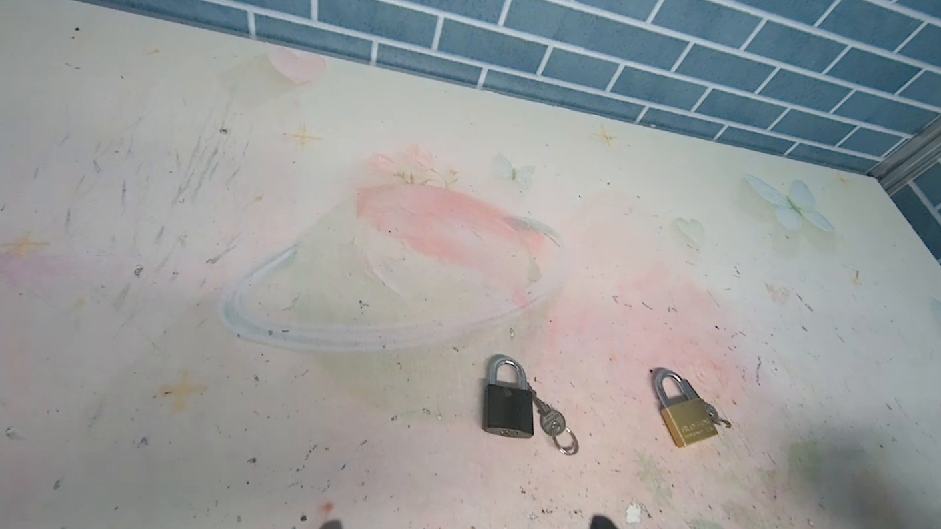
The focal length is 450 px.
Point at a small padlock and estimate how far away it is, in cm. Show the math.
Position in the image: (508, 399)
Edge pixels: (484, 396), (533, 396)
Size in pixels = 533 - 484 = 49 px
Physical size: about 3.4 cm
Depth = focal length * physical size / size in pixels = 450 * 3.4 / 49 = 31.2 cm
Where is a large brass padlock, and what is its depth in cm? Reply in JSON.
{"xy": [690, 416], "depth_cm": 33.5}
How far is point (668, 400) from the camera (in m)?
0.341
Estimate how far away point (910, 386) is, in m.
0.435
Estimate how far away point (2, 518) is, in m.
0.210
